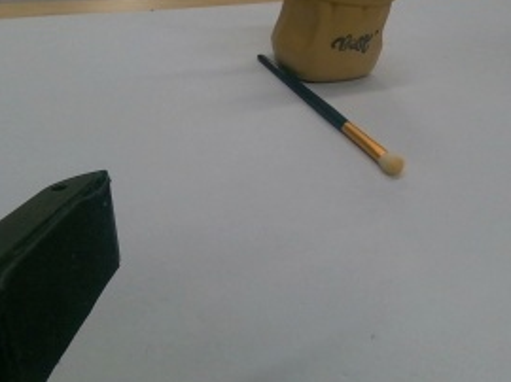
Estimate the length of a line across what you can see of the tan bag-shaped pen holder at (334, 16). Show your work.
Actual size ≈ 7.5 cm
Edge pixels: (282, 3), (383, 30)
Size in the image = sqrt((383 - 282)^2 + (30 - 3)^2) = 105 px
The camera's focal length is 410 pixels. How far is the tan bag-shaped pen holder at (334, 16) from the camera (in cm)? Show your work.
Distance = focal length * actual size / size in the image = 410 * 7.5 / 105 = 29.3 cm
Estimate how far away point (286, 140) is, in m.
0.25
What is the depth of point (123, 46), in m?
0.32
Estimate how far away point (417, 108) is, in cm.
29.7
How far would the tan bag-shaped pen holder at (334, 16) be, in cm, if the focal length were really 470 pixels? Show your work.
Distance = focal length * actual size / size in the image = 470 * 7.5 / 105 = 33.6 cm
